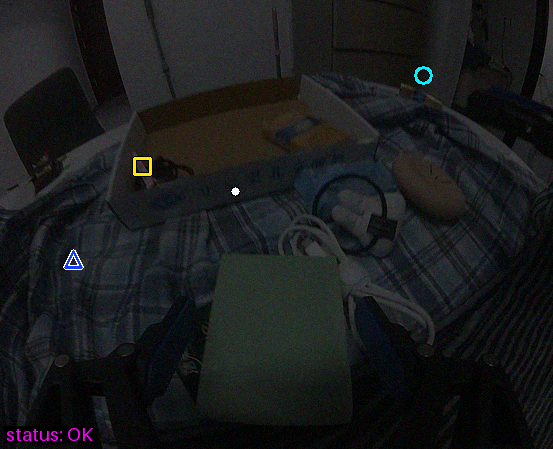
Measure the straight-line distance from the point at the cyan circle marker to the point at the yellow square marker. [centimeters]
159.7 cm
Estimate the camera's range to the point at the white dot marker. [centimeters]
19.9 cm
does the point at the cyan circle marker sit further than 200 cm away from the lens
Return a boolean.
false
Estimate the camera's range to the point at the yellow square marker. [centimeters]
21.1 cm
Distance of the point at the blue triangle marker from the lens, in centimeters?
17.2 cm
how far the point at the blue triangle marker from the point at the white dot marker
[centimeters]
16.7 cm
